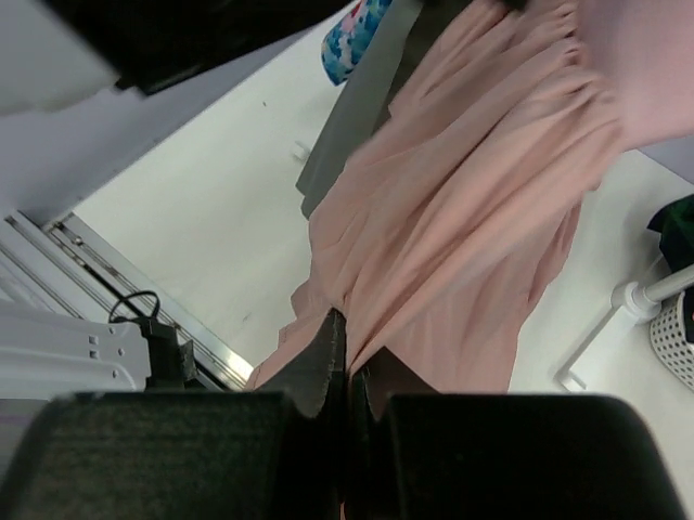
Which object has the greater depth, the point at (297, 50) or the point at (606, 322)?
point at (297, 50)
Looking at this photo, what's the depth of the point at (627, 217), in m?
0.684
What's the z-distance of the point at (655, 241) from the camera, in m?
0.672
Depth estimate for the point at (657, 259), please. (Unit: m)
0.654
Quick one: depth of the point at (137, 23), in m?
0.081
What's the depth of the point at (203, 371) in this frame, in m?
0.509
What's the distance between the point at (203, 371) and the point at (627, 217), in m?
0.683
